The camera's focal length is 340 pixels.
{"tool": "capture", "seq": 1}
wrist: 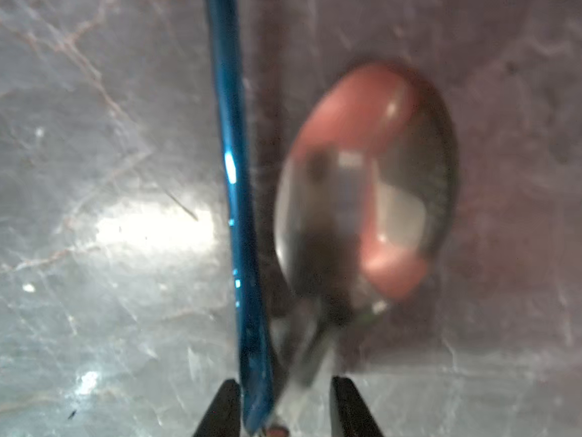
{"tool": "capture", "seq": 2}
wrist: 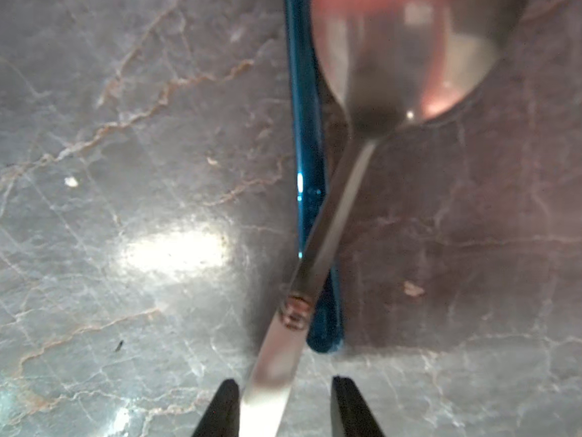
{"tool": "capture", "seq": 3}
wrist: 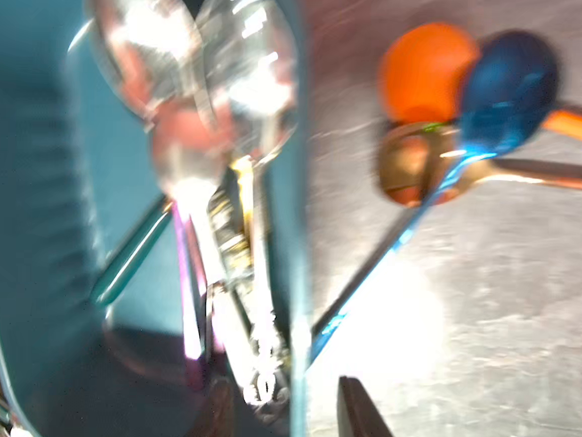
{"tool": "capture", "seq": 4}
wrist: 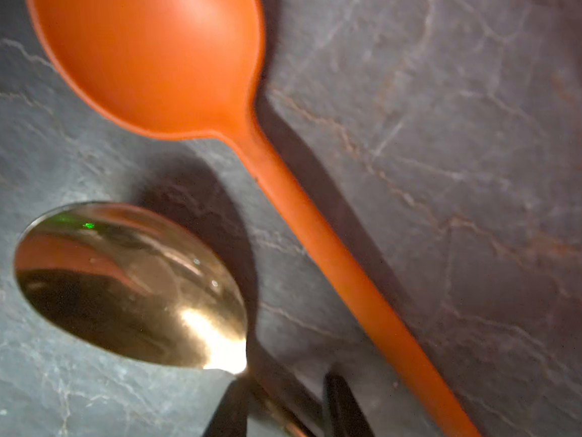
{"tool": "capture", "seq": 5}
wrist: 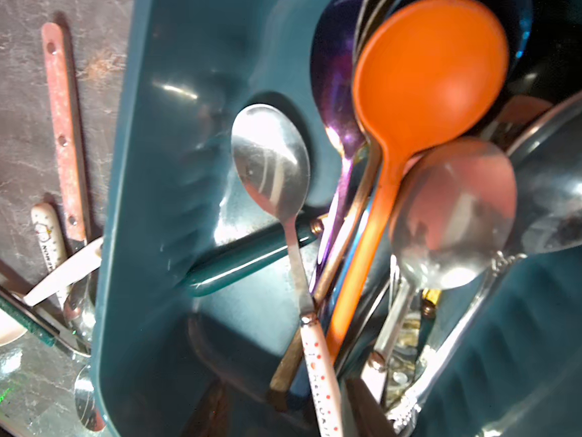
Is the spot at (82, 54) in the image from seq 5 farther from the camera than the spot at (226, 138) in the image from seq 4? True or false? true
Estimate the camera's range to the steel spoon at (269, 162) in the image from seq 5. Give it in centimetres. about 15.6 cm
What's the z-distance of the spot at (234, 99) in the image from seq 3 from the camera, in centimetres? about 13.4 cm
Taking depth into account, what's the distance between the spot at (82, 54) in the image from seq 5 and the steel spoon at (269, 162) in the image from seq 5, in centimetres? about 12.3 cm
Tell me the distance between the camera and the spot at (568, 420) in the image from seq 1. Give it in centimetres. about 11.1 cm
